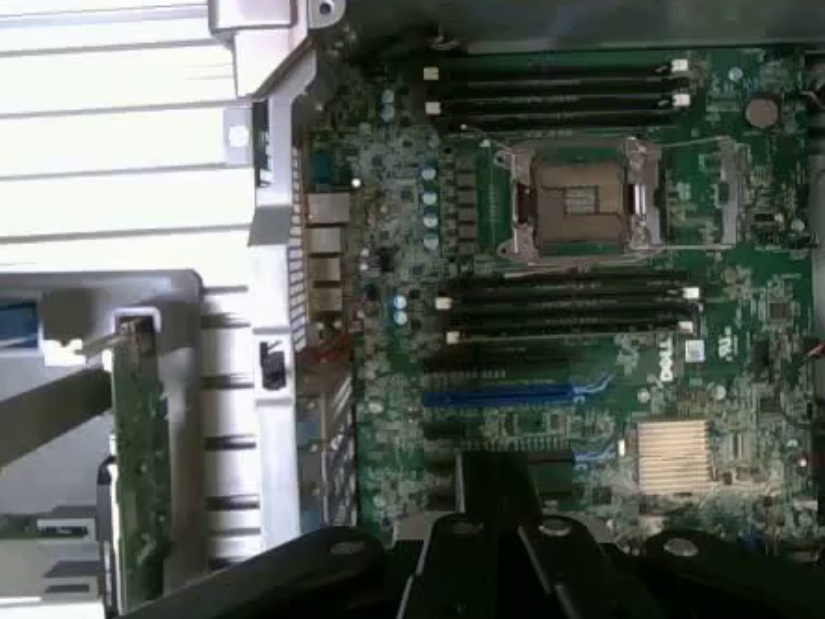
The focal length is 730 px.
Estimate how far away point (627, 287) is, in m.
0.44
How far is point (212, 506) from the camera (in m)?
0.47
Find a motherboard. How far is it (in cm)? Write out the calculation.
Location: (569, 281)
Endpoints: (327, 291), (810, 299)
Apparent size = √((810 − 327)² + (299 − 291)²) = 483 px
Physical size ≈ 29.4 cm
Depth = focal length × physical size / apparent size = 730 × 29.4 / 483 = 44.4 cm
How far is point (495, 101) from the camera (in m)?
0.44
